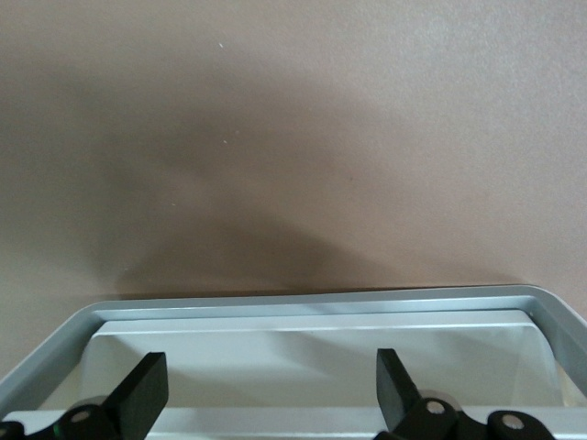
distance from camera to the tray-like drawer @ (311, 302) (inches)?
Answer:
8.3 inches
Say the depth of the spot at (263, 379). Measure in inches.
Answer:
8.7 inches
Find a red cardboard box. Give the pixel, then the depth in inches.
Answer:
No red cardboard box visible
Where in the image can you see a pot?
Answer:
Not in frame
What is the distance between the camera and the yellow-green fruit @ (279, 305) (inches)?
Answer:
Yellow-green fruit not visible
